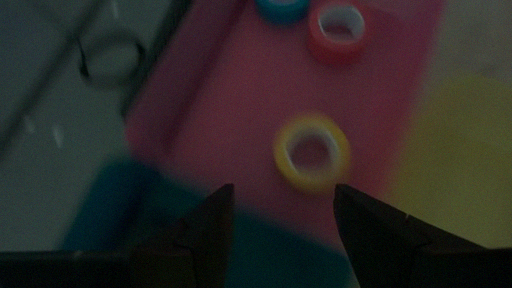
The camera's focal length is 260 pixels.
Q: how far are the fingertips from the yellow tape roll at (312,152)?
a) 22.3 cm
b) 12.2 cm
b

